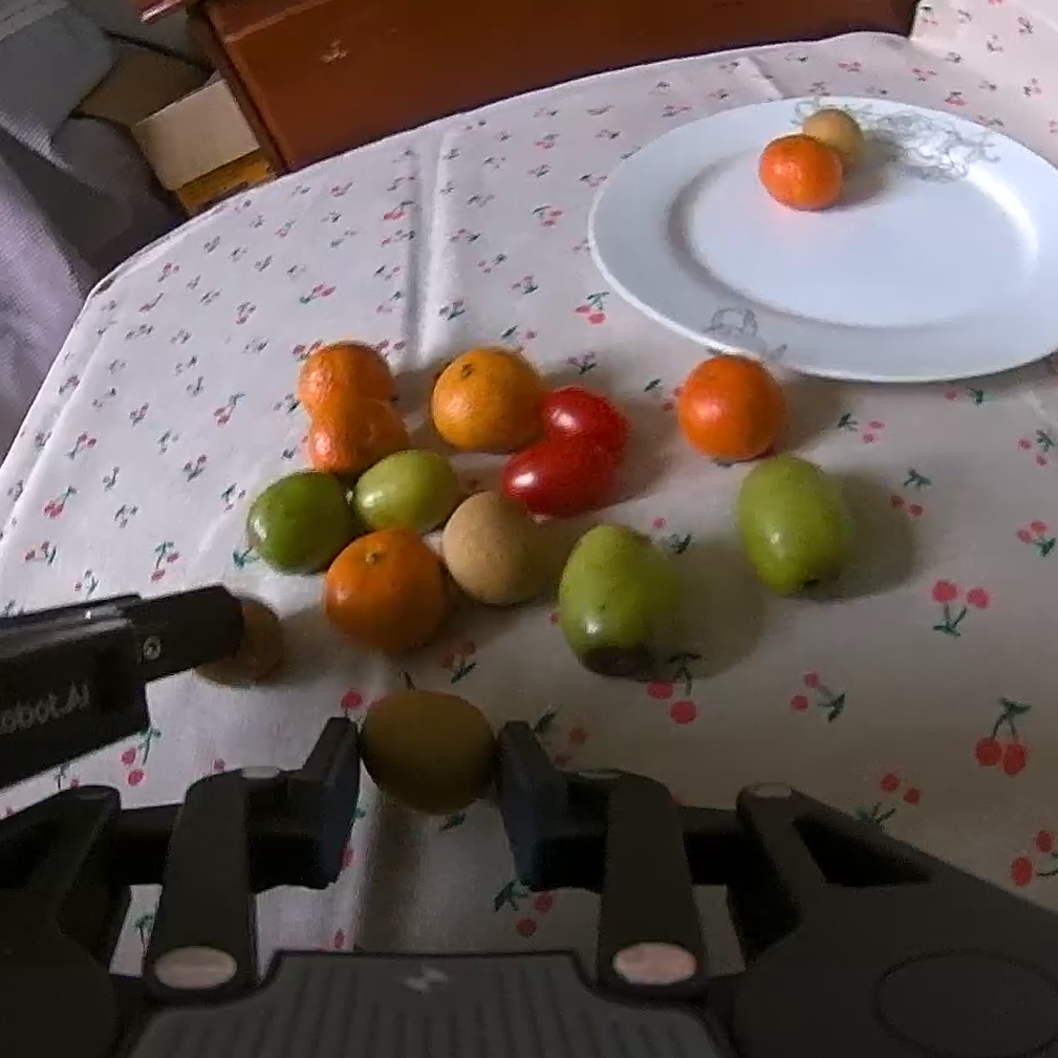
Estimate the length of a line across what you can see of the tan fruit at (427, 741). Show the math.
Actual size: about 2.2 cm
Edges: (422, 812), (431, 692)
Size in pixels = sqrt((431 - 422)^2 + (812 - 692)^2) = 120 px
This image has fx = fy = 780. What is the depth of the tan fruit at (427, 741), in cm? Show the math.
Distance from the camera = focal length * actual size / size in pixels = 780 * 2.2 / 120 = 14.3 cm
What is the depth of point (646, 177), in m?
0.286
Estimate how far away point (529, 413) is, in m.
0.222
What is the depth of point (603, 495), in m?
0.209
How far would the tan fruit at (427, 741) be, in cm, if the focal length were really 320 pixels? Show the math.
Distance from the camera = focal length * actual size / size in pixels = 320 * 2.2 / 120 = 5.9 cm
